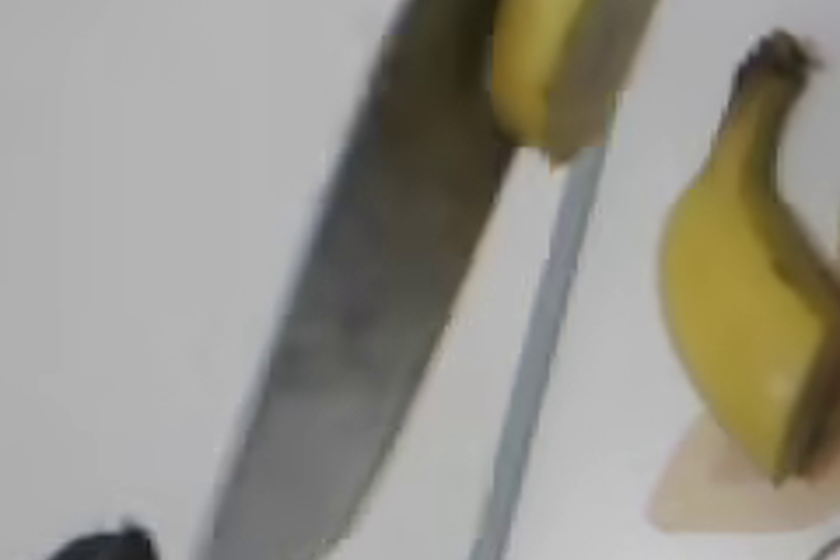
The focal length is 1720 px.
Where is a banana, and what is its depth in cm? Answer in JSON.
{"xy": [761, 320], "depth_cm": 35.4}
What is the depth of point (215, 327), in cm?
45.0
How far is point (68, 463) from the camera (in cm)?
45.9
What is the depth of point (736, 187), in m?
0.378
